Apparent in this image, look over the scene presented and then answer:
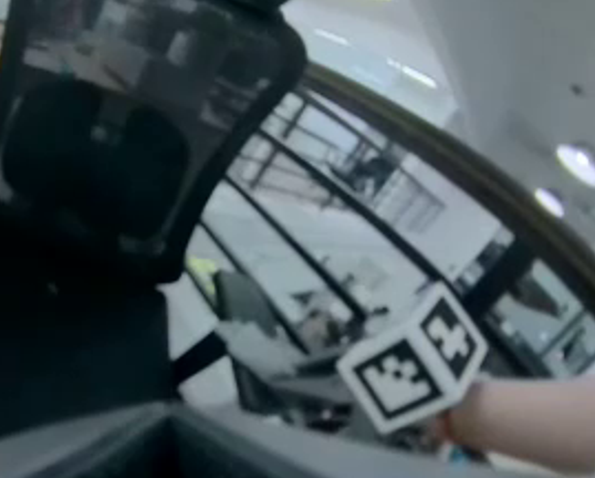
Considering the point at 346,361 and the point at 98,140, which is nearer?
the point at 346,361

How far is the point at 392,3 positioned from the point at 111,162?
5132 millimetres

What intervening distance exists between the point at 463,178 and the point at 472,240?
5278 mm

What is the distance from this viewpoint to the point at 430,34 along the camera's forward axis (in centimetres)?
298.9

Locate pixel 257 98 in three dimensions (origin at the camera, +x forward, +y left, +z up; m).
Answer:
(0.563, 0.058, 0.245)

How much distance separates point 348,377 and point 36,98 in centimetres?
56.6

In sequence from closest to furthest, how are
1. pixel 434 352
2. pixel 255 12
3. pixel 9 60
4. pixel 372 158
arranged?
pixel 434 352, pixel 9 60, pixel 255 12, pixel 372 158

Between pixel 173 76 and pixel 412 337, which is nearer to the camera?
pixel 412 337

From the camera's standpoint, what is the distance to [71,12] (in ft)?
1.24

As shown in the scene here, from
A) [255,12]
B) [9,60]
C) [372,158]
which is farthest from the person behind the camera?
[372,158]

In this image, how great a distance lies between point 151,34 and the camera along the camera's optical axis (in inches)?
17.69

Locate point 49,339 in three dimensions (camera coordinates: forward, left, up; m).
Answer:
(0.383, 0.352, -0.156)

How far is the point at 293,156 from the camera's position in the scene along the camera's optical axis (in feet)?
2.97

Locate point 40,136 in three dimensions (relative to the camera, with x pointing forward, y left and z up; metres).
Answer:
(0.411, 0.398, 0.176)

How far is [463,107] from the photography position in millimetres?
4567

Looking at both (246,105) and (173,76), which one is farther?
(246,105)

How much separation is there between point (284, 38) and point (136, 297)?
1.807 feet

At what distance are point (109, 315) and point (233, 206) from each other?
1.83m

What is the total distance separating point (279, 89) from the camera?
22.61 inches

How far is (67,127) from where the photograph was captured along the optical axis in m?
0.43

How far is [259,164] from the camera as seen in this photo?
2.79m

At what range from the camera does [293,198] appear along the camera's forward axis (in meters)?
3.46

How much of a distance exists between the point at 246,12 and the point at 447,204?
5.55 metres
